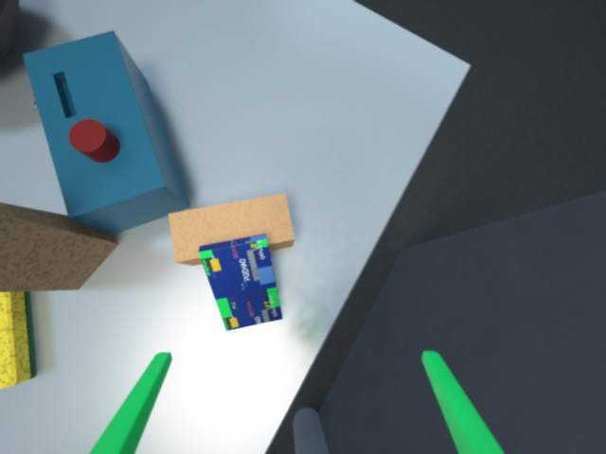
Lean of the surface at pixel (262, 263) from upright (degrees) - 49 deg
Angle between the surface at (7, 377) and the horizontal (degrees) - 2 deg
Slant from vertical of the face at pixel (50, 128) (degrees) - 90 deg
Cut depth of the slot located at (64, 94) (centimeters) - 1 cm
